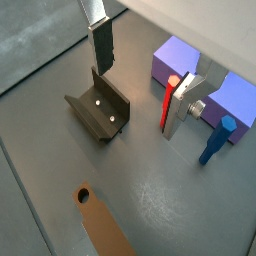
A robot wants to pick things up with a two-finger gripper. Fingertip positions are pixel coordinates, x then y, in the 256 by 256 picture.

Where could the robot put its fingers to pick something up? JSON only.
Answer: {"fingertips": [[207, 125], [231, 148]]}

